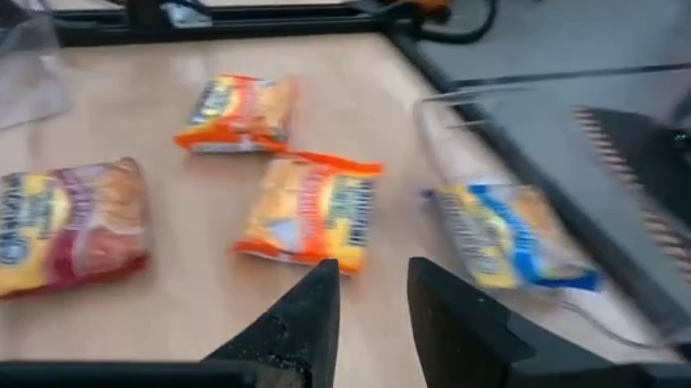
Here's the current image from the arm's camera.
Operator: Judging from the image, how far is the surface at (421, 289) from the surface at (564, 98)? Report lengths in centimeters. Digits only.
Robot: 268.3
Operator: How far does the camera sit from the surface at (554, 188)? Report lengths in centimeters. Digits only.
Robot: 46.3
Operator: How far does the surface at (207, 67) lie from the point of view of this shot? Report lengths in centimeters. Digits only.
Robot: 55.7
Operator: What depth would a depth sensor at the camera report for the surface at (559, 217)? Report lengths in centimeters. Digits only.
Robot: 44.4
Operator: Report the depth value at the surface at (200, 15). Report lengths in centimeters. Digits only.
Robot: 61.0
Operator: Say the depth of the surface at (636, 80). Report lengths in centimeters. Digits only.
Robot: 271.7
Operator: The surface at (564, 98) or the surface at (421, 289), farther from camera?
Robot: surface at (564, 98)
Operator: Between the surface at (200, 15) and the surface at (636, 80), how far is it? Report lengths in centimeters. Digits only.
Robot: 297.3
